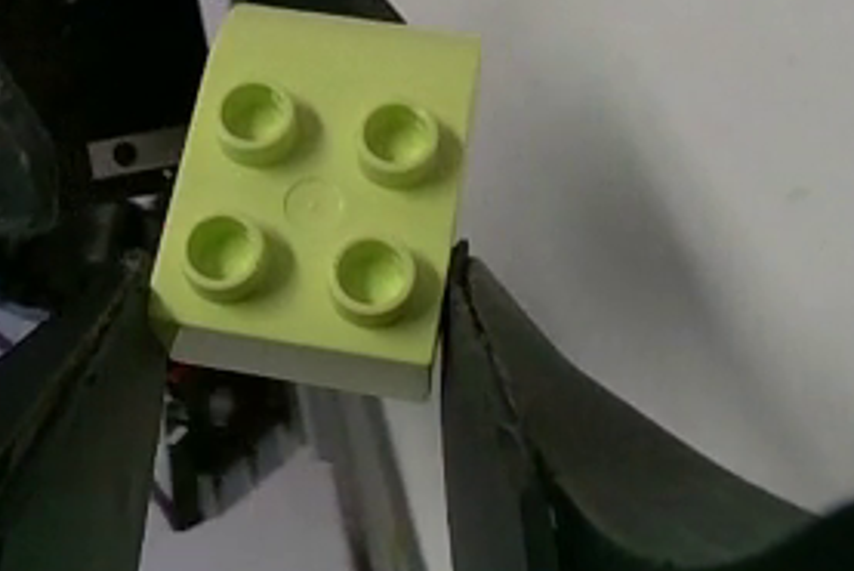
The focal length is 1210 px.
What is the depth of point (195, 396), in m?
0.61
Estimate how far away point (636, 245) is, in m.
0.45
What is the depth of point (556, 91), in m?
0.51
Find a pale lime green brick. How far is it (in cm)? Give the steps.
Pixel: (312, 217)
Edges: (284, 376), (342, 20)
Apparent size = sqrt((342 - 284)**2 + (376 - 20)**2) = 361 px
Physical size ~ 4.4 cm
Distance from the camera = focal length * physical size / apparent size = 1210 * 4.4 / 361 = 14.7 cm
